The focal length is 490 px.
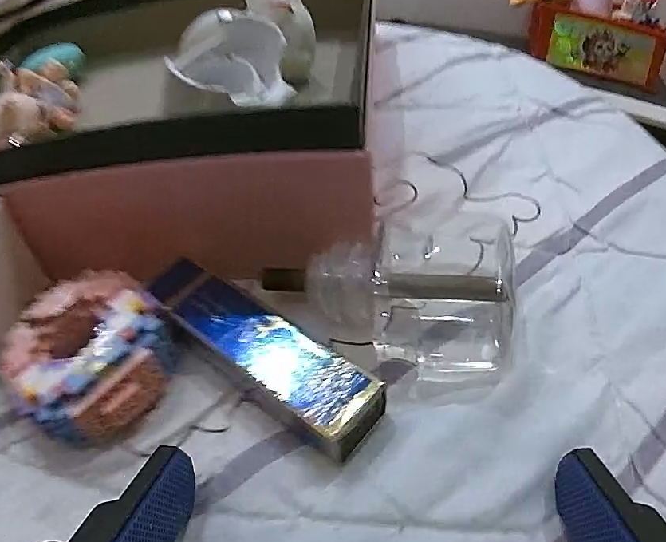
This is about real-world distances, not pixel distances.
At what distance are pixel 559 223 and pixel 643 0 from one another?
4.003 ft

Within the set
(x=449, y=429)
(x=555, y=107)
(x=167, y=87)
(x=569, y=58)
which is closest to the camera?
(x=449, y=429)

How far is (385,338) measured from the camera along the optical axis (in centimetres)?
13.5

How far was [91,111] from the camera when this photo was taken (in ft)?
0.843

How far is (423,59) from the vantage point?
0.266 meters

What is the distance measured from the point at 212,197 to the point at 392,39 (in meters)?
0.220

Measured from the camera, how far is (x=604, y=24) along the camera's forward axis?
2.865 feet

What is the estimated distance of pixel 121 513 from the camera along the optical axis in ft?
0.256

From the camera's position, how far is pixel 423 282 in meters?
0.135

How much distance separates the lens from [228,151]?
0.125 meters

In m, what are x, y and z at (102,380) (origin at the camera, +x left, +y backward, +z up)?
(0.059, -0.114, -0.026)

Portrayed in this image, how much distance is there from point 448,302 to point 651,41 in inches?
44.14

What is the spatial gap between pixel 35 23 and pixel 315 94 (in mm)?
255

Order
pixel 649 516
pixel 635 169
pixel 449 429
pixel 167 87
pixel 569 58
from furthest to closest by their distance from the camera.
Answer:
pixel 569 58 → pixel 635 169 → pixel 167 87 → pixel 449 429 → pixel 649 516

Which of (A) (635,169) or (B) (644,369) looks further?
(A) (635,169)

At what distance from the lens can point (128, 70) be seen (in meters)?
0.294

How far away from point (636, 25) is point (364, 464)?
116.2cm

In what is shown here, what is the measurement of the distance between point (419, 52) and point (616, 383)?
229 mm

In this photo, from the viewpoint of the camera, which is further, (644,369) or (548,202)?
(548,202)

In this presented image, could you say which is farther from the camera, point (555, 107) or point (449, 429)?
point (555, 107)

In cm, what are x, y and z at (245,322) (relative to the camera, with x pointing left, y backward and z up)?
(2.3, -12.8, -1.3)

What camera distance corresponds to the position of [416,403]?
0.394ft

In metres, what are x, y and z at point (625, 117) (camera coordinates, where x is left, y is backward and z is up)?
(-0.157, -0.226, 0.088)
